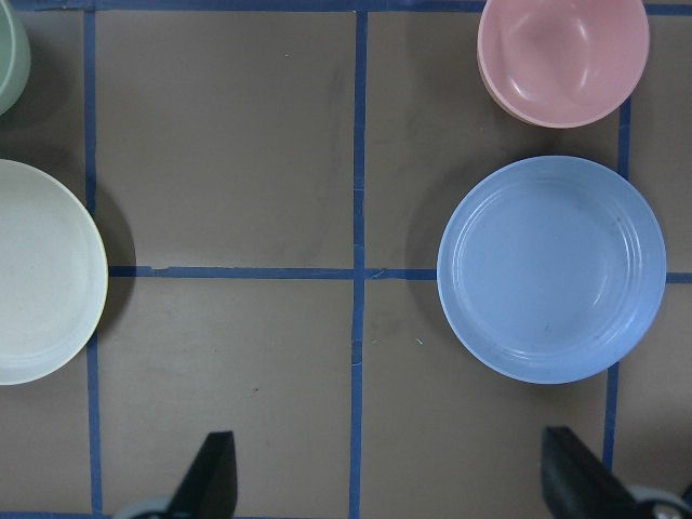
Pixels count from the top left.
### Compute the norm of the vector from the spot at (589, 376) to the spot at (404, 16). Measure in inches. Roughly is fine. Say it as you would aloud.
Fifteen inches.

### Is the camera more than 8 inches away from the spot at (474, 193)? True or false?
True.

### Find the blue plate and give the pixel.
(551, 268)

